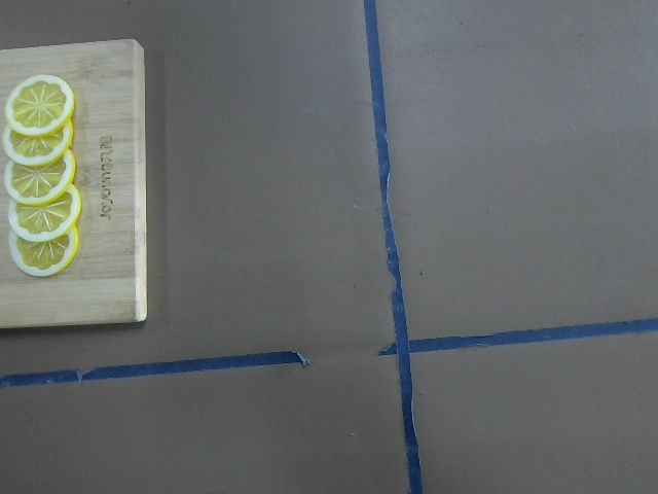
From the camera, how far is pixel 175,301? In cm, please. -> about 40.0 cm
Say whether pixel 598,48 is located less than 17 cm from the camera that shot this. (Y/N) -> N
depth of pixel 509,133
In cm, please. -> about 39.7 cm
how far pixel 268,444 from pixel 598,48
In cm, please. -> about 42.8 cm
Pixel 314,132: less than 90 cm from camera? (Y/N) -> Y
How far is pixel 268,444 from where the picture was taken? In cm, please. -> about 38.4 cm
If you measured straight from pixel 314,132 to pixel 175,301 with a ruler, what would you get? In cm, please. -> about 18.5 cm
